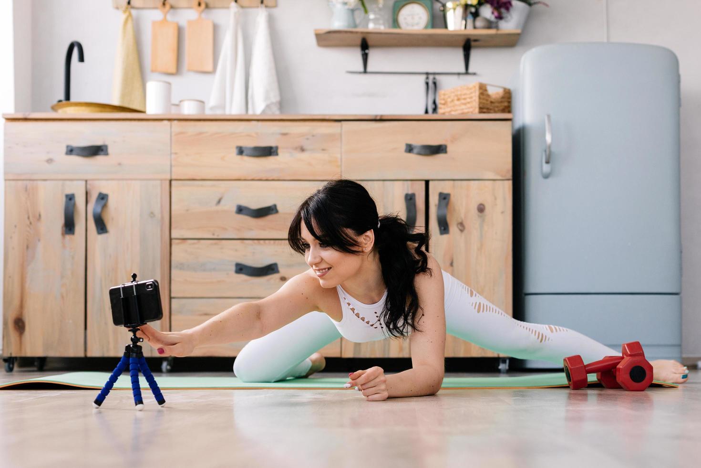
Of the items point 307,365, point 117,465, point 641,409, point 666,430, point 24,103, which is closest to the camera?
point 117,465

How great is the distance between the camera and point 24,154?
2.84 metres

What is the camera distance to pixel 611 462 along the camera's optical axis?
2.88 ft

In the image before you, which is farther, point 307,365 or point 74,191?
point 74,191

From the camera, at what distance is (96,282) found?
282 centimetres

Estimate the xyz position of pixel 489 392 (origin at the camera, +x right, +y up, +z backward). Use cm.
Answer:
(36, -41, -173)

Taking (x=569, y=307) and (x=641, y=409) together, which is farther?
(x=569, y=307)

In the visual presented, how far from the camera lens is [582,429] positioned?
1.12 metres

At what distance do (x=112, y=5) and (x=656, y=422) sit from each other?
3.25 metres

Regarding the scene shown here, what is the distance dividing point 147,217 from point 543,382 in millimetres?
1755

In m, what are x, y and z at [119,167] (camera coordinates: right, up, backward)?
(-0.99, 0.29, -2.84)

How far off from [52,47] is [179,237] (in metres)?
1.41

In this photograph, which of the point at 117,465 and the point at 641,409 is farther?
the point at 641,409

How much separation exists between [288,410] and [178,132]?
1780mm

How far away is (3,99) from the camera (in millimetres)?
3246

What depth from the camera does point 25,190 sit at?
2834 mm

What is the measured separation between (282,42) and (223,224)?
1.15m

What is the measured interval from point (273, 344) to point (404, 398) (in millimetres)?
572

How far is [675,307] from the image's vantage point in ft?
9.34

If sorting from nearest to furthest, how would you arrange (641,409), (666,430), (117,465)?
(117,465) → (666,430) → (641,409)

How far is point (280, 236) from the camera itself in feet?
9.22

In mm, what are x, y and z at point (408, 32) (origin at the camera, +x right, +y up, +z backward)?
(283, 977, -3207)

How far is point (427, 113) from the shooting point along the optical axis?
3.24 meters
